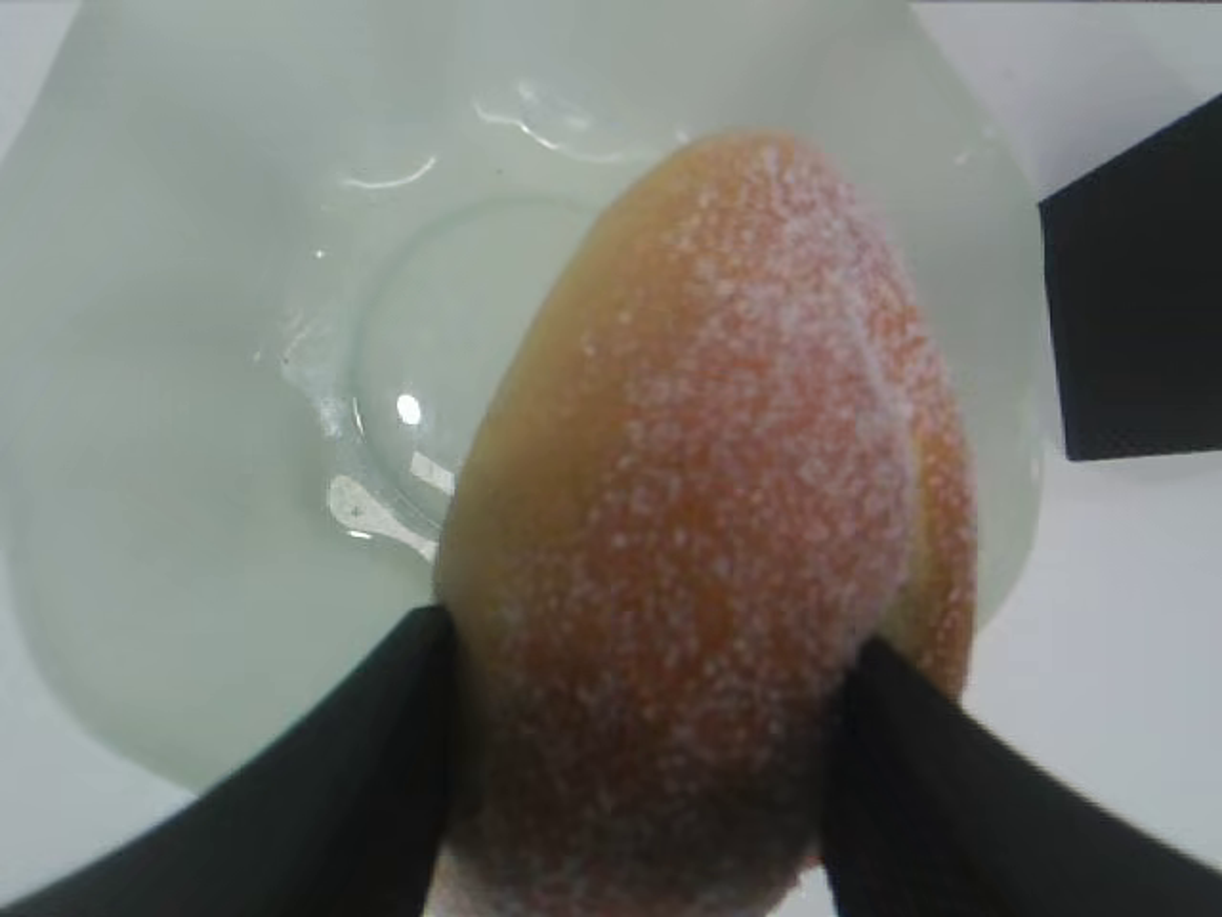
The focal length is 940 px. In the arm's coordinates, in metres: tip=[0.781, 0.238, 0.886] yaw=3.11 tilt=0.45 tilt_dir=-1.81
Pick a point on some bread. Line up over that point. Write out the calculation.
Bread: at (715, 486)
Where the gripper would land: (630, 674)
Gap right in the picture ≈ 0.004 m
Gap up in the picture ≈ 0.023 m
Picture right, in the arm's axes = (cos(yaw), sin(yaw)) = (cos(3.11), sin(3.11)) = (-1.000, 0.032)
Picture up, in the arm's axes = (-sin(yaw), cos(yaw)) = (-0.032, -1.000)
Move = gap right · picture right + gap up · picture up = 0.004 · (-1.000, 0.032) + 0.023 · (-0.032, -1.000) = (-0.005, -0.023) m
Target = tip + move = (0.781, 0.238) + (-0.005, -0.023) = (0.776, 0.215) m
Length of the move = √((-0.005)² + (-0.023)²) = 0.024 m
Lined up before moving (within 0.02 m)? 0.024 ≥ 0.02, so no
